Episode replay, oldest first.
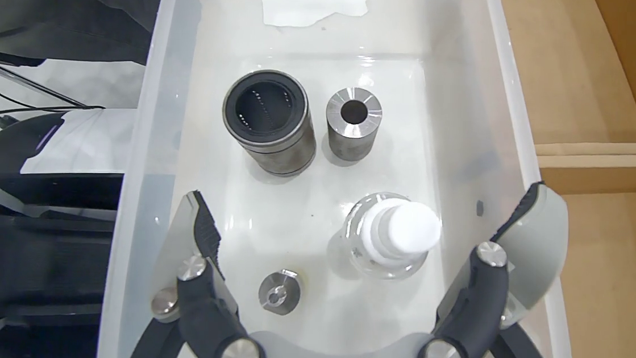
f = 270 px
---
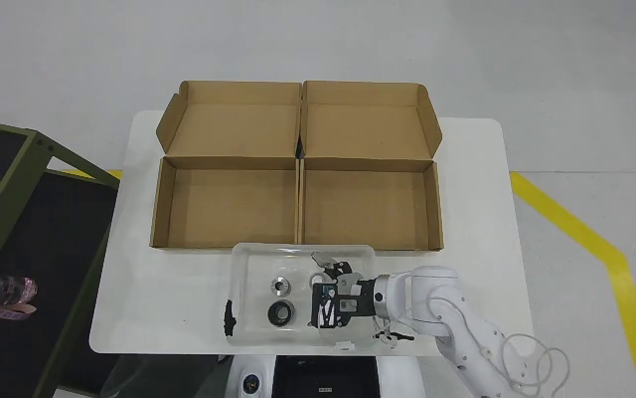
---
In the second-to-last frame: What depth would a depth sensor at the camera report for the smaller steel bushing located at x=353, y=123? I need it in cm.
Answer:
It's about 19.7 cm away.
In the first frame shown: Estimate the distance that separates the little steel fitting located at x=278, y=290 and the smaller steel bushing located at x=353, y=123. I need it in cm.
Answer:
Looks like 12.0 cm.
